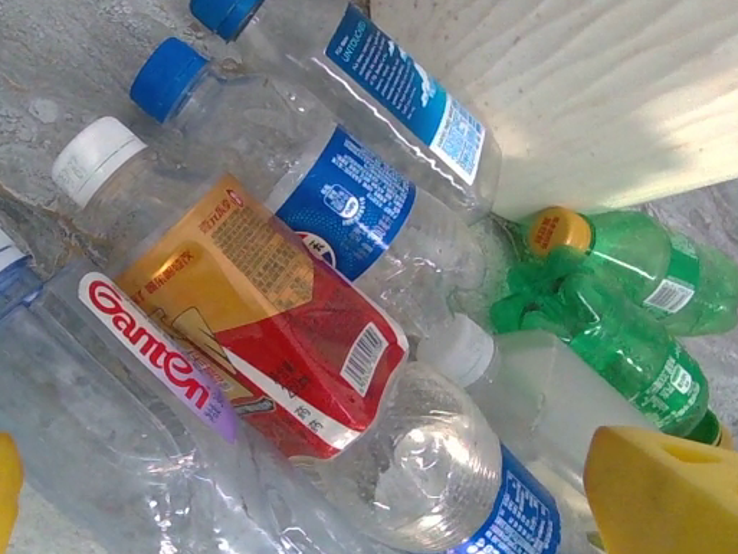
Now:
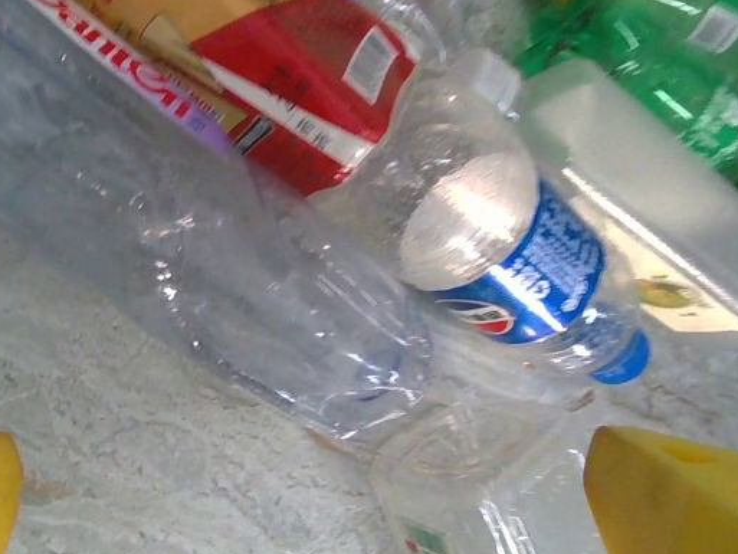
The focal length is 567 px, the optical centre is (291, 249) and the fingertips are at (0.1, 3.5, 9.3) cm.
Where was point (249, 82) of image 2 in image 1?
[259, 371]
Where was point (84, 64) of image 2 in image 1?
[127, 364]
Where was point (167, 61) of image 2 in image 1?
[192, 342]
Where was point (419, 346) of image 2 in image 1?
out of view
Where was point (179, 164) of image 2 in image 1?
[193, 451]
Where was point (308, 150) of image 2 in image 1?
[303, 429]
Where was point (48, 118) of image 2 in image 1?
[90, 412]
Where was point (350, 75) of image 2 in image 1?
[346, 369]
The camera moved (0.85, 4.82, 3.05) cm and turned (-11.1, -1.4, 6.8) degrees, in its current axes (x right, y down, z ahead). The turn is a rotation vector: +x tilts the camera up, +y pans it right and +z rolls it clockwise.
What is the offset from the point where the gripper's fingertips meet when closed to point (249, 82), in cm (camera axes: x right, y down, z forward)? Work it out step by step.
In image 1: (259, 371)
Lens distortion: small
With the camera's turn undone = (259, 371) rotated by (11.1, 1.4, -6.8) degrees = (281, 262)
Parallax in y = 262 - 82 = 180 px
Pixels from centre = 262 - 249 = 13 px
Depth = (focal length · move down - pixels from centre · move ahead) / parallax = (567 · 4.82 - 13 · 3.05) / 180 = (2732.94 - 39.65) / 180 = 2693.29 / 180 = 15.0 cm
Right of the camera = (x - centre x) · depth / focal length = (249 - 291) · 15.0 / 567 = -1.1 cm
Down from the camera = (y - centre y) · depth / focal length = (82 - 249) · 15.0 / 567 = -4.4 cm
Offset = (right, down, depth) - fingertips = (-1.1, -4.4, 15.0) - (0.1, 3.5, 9.3) = (-1.2, -7.9, 5.7) cm
Between the fingers? no
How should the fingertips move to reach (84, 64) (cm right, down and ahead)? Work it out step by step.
In image 1: (127, 364)
Lens distortion: small
With the camera's turn undone = (127, 364) rotated by (11.1, 1.4, -6.8) degrees = (153, 270)
Parallax in y = 270 - 64 = 206 px
Pixels from centre = 270 - 249 = 21 px
Depth = (focal length · move down - pixels from centre · move ahead) / parallax = (567 · 4.82 - 21 · 3.05) / 206 = (2732.94 - 64.05) / 206 = 2668.89 / 206 = 13.0 cm
Right of the camera = (x - centre x) · depth / focal length = (84 - 291) · 13.0 / 567 = -4.7 cm
Down from the camera = (y - centre y) · depth / focal length = (64 - 249) · 13.0 / 567 = -4.2 cm
Offset = (right, down, depth) - fingertips = (-4.7, -4.2, 13.0) - (0.1, 3.5, 9.3) = (-4.8, -7.7, 3.7) cm
Between the fingers? no
